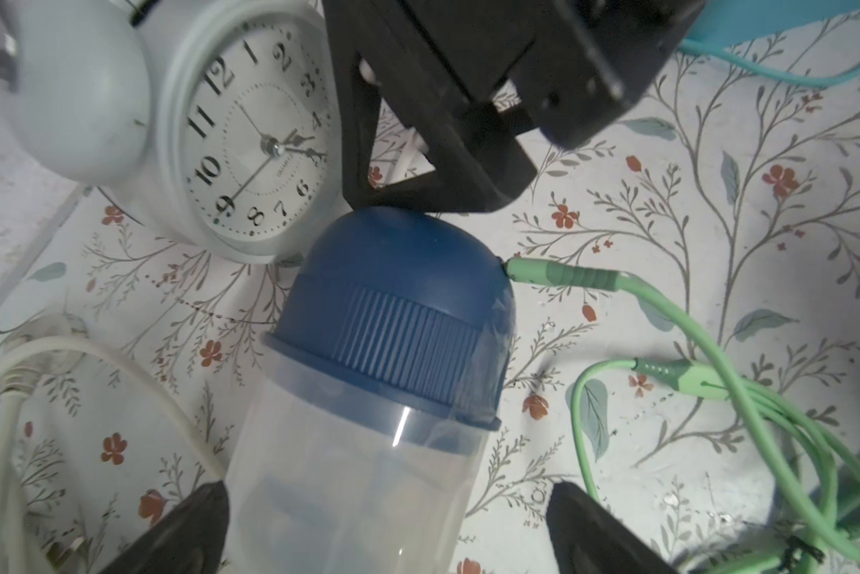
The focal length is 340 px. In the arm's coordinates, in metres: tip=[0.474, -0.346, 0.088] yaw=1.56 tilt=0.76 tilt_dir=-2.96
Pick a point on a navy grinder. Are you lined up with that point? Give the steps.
Navy grinder: at (398, 299)
Going straight down, the gripper lands at: (425, 461)
Gap right in the image: about 0.002 m
Gap up in the image: about 0.050 m
Image right, in the arm's axes = (cos(yaw), sin(yaw)) = (cos(1.56), sin(1.56)) = (0.011, 1.000)
Image up, in the arm's axes = (-sin(yaw), cos(yaw)) = (-1.000, 0.011)
Move = gap right * image right + gap up * image up = 0.002 * (0.011, 1.000) + 0.050 * (-1.000, 0.011) = (-0.050, 0.003) m
New position = tip + move = (0.474, -0.346) + (-0.050, 0.003) = (0.424, -0.343) m
Distance to move = sqrt((-0.050)^2 + 0.003^2) = 0.050 m
Lined up (within 0.02 m)? 0.050 >= 0.02, so no
